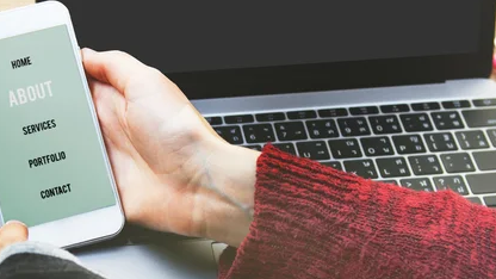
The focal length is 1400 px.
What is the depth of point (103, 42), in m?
0.811
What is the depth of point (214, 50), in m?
0.820
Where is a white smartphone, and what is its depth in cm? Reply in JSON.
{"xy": [37, 125], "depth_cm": 75.1}
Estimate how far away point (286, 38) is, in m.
0.827
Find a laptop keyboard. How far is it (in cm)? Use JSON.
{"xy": [407, 148], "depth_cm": 80.4}
